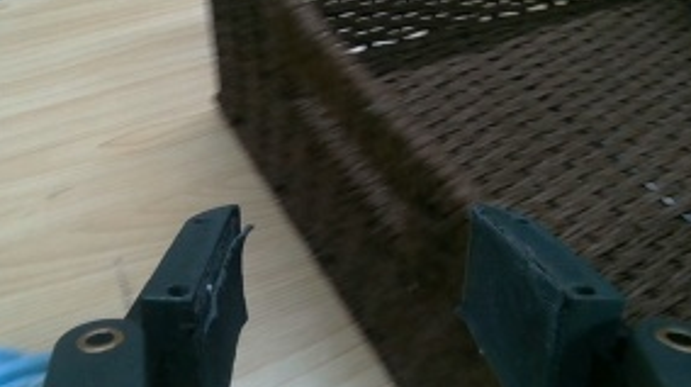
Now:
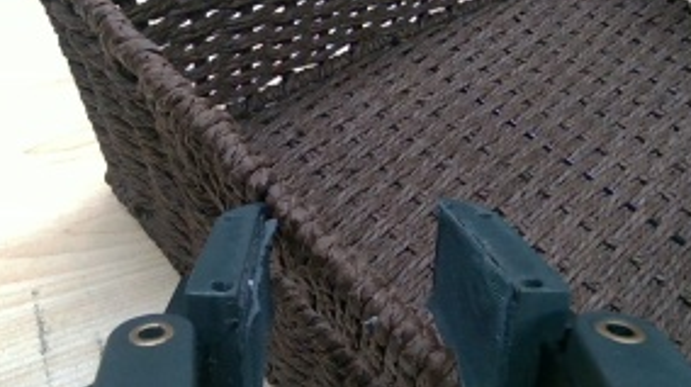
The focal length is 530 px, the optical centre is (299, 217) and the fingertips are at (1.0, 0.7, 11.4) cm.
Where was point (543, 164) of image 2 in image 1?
[575, 143]
